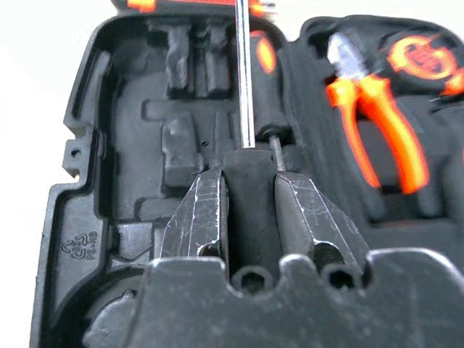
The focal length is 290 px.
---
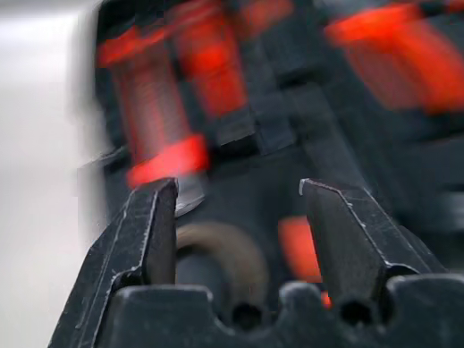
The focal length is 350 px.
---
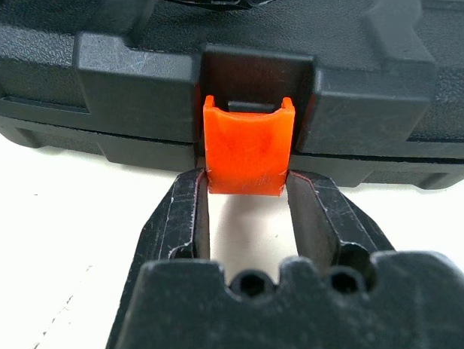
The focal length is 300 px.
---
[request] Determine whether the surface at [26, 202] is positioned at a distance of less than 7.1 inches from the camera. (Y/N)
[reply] Y
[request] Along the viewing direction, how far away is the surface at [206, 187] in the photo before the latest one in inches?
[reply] 6.9 inches
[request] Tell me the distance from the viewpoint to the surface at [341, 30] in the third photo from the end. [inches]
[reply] 8.8 inches
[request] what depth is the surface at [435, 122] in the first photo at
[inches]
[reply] 7.3 inches
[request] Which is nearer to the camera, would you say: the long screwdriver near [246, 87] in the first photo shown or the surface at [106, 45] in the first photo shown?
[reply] the long screwdriver near [246, 87] in the first photo shown
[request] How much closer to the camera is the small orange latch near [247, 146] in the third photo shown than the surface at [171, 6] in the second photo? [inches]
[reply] 5.8 inches
